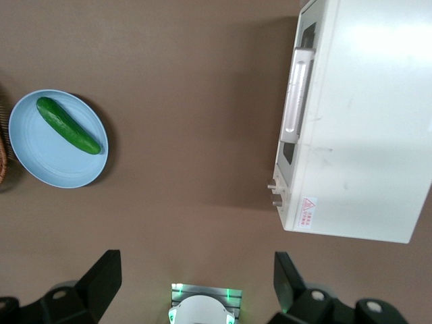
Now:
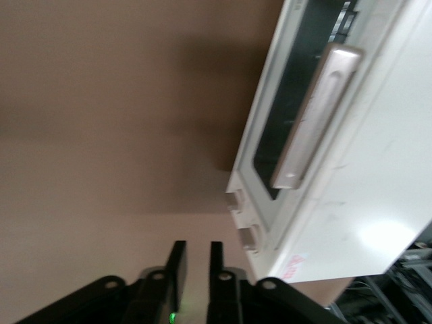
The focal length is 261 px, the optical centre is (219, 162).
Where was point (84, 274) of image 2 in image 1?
[166, 256]
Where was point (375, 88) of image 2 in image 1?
[323, 65]
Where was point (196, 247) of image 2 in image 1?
[253, 244]
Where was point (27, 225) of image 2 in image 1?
[135, 205]
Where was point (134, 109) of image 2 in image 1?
[205, 121]
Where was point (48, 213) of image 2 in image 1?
[149, 197]
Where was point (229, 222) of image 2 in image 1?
[280, 221]
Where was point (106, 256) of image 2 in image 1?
[182, 241]
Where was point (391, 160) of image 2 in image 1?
[359, 115]
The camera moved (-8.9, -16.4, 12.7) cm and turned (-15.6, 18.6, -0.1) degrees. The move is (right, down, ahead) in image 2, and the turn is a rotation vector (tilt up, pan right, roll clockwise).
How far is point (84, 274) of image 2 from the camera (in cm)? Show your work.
Match in image 1: (166, 256)
Lens distortion: small
Corrected for the turn = (166, 256) rotated by (15.6, -18.6, 0.1) degrees = (74, 187)
Shift in y = 187 − 274 = -87 px
Pixels from centre = 187 − 162 = 25 px
Depth = (focal length × move down − pixels from centre × move ahead) ÷ shift = (261 × (-16.4) − 25 × 12.7) ÷ (-87) = (-4280.4 − 317.5) ÷ (-87) = -4597.9 ÷ (-87) = 52.8 cm
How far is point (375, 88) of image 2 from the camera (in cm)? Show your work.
Match in image 1: (323, 65)
Lens distortion: small
Corrected for the turn = (323, 65) rotated by (15.6, -18.6, 0.1) degrees = (241, -16)
Shift in x = 241 − 375 = -134 px
Pixels from centre = 241 − 219 = 22 px
Depth = (focal length × move right − pixels from centre × move ahead) ÷ shift = (261 × (-8.9) − 22 × 12.7) ÷ (-134) = (-2322.9 − 279.4) ÷ (-134) = -2602.3 ÷ (-134) = 19.4 cm
